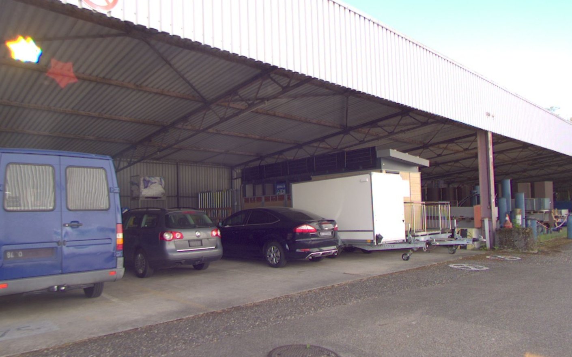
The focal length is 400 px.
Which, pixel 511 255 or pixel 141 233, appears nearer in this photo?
pixel 141 233

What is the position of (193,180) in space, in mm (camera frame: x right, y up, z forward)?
(-5253, -96, 22430)

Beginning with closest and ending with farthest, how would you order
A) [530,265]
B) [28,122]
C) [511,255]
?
[530,265] → [511,255] → [28,122]

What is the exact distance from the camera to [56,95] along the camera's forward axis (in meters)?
11.4

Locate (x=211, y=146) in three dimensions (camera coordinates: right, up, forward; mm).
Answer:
(-3696, 1544, 19605)

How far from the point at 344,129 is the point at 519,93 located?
22.0 feet

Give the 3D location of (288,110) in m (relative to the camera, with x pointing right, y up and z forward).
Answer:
(0.07, 2.51, 15.58)

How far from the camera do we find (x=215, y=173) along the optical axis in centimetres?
2350

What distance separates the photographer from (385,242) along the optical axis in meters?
11.3

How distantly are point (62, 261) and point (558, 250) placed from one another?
13.9m

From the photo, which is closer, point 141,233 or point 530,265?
point 141,233

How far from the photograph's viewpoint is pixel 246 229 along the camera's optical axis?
10681 millimetres

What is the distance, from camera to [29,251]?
5041 millimetres

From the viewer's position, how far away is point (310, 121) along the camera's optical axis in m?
17.2

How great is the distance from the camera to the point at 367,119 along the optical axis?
18.2m

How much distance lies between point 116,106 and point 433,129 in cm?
1538

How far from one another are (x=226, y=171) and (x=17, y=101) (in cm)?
1364

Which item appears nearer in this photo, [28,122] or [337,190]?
[337,190]

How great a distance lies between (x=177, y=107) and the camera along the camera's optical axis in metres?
13.8

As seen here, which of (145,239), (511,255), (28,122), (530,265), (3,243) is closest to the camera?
(3,243)

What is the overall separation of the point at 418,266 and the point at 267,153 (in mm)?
13283

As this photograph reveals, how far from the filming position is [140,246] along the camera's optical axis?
8.73 m

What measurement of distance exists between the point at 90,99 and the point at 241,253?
21.7 feet
